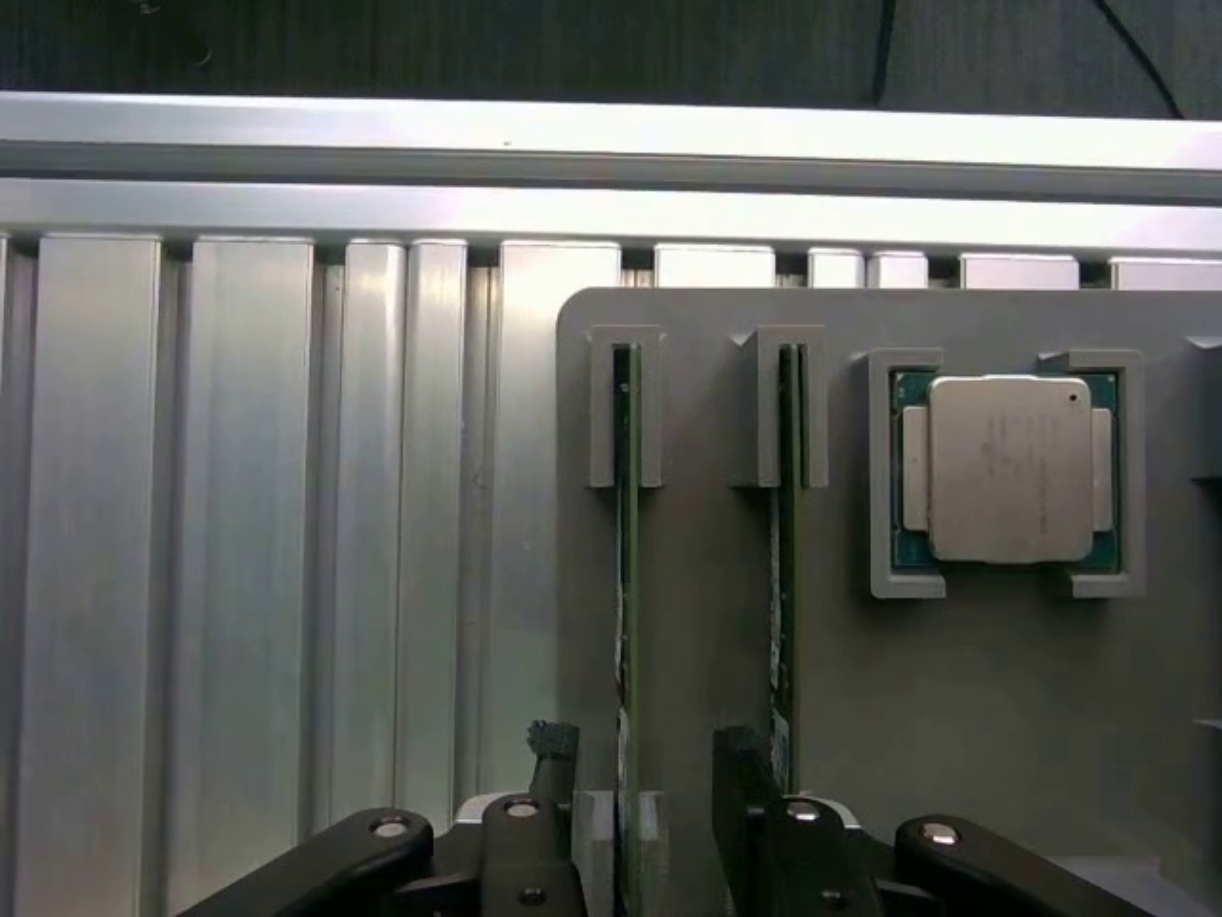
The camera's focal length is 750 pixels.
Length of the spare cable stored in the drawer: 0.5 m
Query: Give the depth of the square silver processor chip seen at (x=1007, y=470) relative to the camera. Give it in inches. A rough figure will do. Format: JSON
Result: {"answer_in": 7}
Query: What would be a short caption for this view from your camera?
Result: Robot gripper over computer parts in a fixture
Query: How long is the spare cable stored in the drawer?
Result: 0.5 m
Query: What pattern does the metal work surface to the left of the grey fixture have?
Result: It has straight parallel ridges and grooves running lengthwise.
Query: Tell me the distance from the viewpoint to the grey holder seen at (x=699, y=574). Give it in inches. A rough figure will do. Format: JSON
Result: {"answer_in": 7}
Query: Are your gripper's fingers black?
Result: Yes, both of the gripper's fingers are black.
